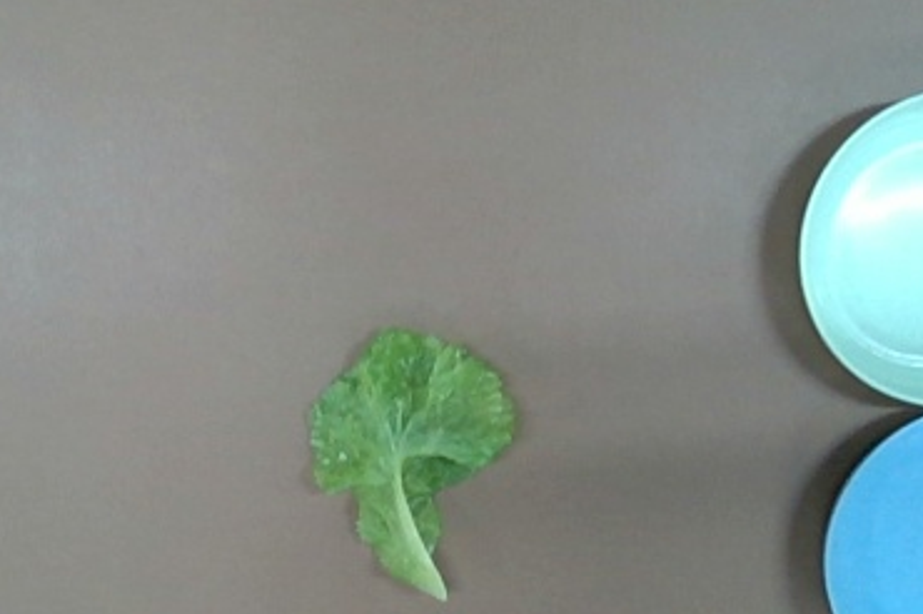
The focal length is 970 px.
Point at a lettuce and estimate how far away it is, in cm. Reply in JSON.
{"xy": [407, 423], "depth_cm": 61.9}
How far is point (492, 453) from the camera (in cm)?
61.1
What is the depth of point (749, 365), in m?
0.63
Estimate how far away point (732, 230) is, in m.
0.62
